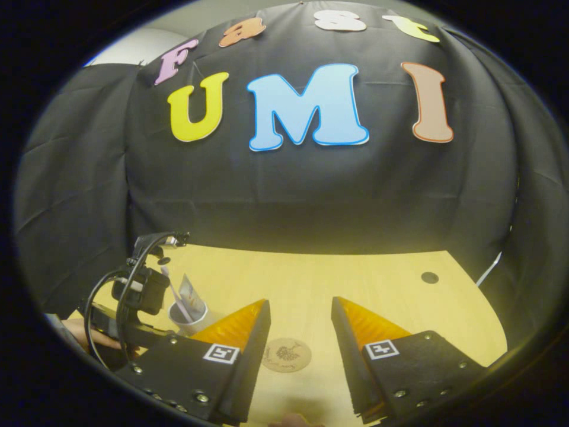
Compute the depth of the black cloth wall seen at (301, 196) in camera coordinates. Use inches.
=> 20.7
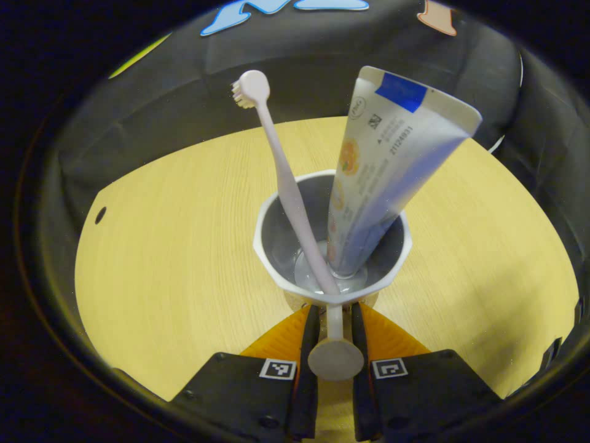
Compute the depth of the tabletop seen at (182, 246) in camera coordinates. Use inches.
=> 9.6
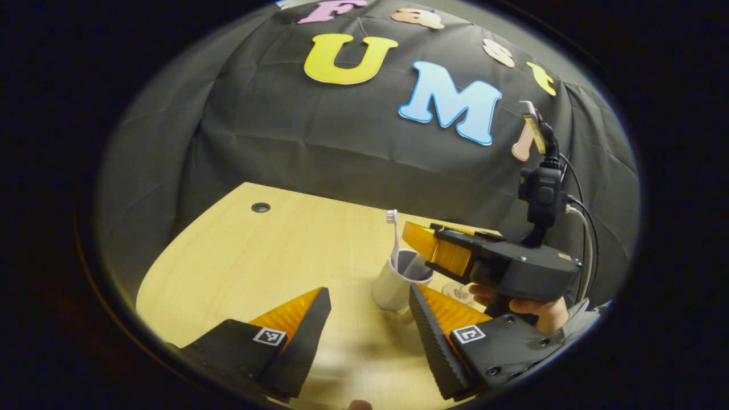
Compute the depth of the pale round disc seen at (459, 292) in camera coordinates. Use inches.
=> 13.5
